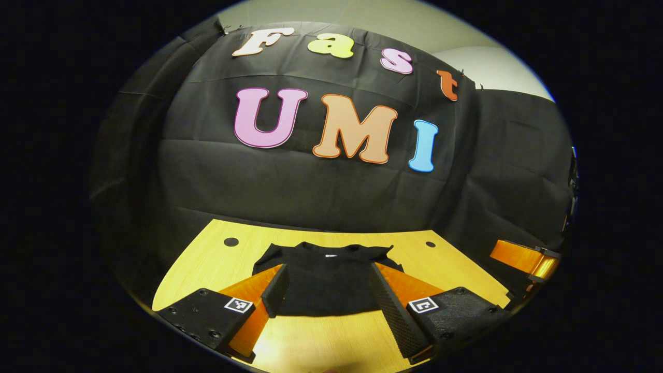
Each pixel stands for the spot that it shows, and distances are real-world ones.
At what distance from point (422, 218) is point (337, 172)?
0.532 meters

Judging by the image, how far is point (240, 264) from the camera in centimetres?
34.0

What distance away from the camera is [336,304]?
0.875 ft

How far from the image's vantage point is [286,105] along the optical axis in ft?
1.806

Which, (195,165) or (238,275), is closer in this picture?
(238,275)

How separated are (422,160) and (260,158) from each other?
27.59 inches

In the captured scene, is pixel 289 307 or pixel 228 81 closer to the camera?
pixel 289 307

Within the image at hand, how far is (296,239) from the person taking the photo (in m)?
0.543

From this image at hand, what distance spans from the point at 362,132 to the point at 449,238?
886 millimetres

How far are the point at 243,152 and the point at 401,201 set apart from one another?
73.6 centimetres

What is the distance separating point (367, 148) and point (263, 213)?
0.537 meters

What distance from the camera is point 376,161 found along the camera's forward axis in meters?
0.664

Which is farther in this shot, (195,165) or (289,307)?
(195,165)

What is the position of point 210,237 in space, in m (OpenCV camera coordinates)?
(-0.398, 0.183, 0.410)

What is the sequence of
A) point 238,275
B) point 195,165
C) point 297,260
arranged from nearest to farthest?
point 238,275
point 297,260
point 195,165

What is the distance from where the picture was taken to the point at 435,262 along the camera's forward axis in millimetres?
451

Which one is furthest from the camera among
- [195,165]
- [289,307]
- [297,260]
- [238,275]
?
[195,165]

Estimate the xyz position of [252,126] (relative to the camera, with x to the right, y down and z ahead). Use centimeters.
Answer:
(-31.2, -27.8, 55.5)

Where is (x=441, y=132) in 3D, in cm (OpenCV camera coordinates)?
(53.5, -30.6, 62.4)

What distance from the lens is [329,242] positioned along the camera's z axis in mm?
558

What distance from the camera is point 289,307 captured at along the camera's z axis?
0.237 metres

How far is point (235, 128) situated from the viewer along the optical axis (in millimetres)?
543

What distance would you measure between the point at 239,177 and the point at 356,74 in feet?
2.310
